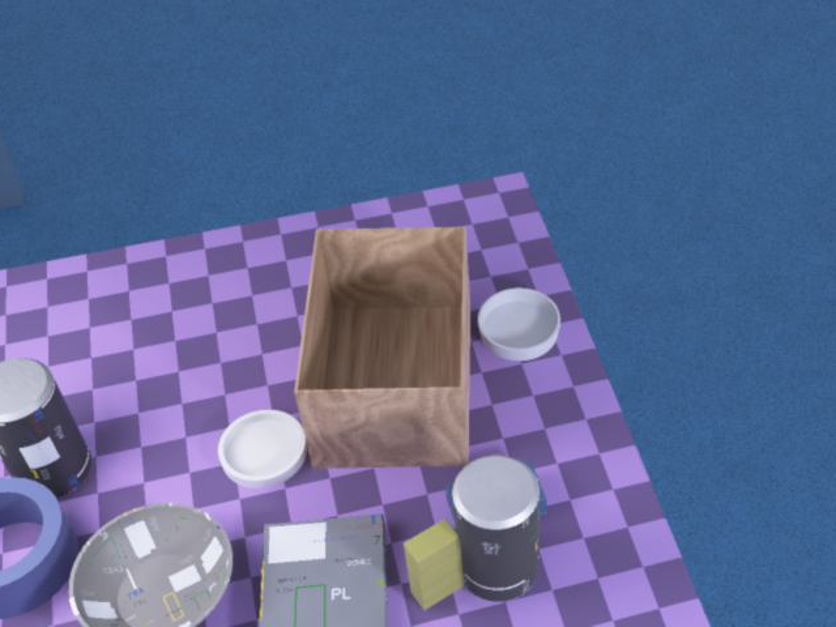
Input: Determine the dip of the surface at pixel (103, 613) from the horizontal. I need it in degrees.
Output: 49
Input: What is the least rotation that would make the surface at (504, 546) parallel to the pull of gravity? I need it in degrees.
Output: 0
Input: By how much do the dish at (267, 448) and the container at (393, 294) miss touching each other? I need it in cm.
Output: 0.7
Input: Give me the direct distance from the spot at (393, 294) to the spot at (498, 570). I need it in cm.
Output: 34.1
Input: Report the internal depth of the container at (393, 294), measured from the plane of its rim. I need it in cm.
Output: 10.9
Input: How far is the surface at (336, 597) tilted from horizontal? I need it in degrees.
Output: 0
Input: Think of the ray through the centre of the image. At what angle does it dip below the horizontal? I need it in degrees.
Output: 48
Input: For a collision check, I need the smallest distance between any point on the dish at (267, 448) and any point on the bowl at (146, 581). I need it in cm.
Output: 6.0
